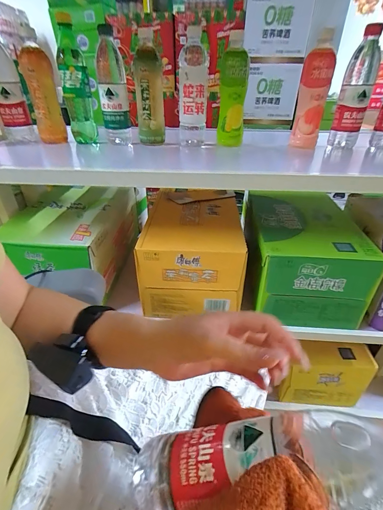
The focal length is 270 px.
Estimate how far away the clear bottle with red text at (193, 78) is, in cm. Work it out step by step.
Edges: (193, 25), (193, 146)
Physical size ≈ 26.8 cm
Apparent size = 146 - 25 = 121 px
Depth = focal length * physical size / apparent size = 270 * 26.8 / 121 = 59.8 cm
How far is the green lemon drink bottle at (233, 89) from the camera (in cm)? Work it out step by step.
Edges: (238, 30), (228, 147)
Physical size ≈ 26.0 cm
Apparent size = sqrt((238 - 228)^2 + (147 - 30)^2) = 117 px
Depth = focal length * physical size / apparent size = 270 * 26.0 / 117 = 60.0 cm
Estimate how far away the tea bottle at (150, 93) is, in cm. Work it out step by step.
Edges: (145, 27), (151, 145)
Physical size ≈ 26.4 cm
Apparent size = sqrt((151 - 145)^2 + (145 - 27)^2) = 118 px
Depth = focal length * physical size / apparent size = 270 * 26.4 / 118 = 60.4 cm
